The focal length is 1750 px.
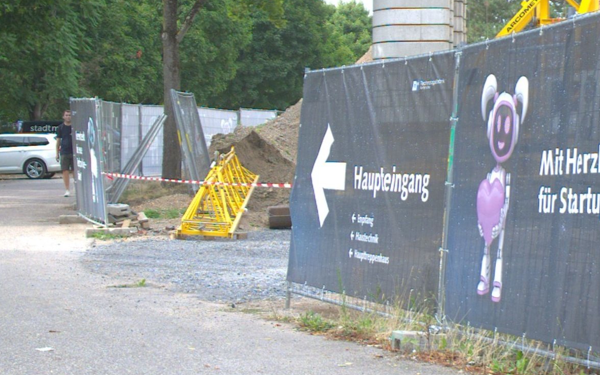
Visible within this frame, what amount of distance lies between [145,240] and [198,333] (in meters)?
11.1

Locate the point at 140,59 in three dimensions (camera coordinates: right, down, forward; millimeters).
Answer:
(-7131, -5681, 78730)

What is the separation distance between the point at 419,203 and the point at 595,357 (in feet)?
10.6

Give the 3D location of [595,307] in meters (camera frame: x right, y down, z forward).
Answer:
(1.53, 0.62, 9.07)

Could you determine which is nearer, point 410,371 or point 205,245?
point 410,371

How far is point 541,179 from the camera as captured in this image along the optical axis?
9937 millimetres

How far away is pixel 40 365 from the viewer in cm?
1132

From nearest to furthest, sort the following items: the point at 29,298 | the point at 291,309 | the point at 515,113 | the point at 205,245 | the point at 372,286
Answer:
the point at 515,113 → the point at 372,286 → the point at 291,309 → the point at 29,298 → the point at 205,245

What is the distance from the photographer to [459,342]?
11027 millimetres

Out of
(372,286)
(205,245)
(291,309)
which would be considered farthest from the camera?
(205,245)

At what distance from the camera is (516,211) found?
10.4 m

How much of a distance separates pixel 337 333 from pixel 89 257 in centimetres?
901

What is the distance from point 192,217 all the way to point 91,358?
16.3m

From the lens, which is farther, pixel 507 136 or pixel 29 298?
pixel 29 298

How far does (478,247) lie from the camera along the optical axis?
10899mm

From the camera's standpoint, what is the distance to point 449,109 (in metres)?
11.7

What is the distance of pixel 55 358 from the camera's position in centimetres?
1169

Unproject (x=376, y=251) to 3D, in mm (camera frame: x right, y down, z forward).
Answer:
(564, 472, 12970)

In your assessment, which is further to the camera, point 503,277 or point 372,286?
point 372,286

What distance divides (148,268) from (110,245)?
10.8 ft

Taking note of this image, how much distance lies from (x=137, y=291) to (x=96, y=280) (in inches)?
53.7

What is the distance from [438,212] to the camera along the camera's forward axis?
38.6 feet

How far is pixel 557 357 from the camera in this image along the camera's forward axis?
9.55 m
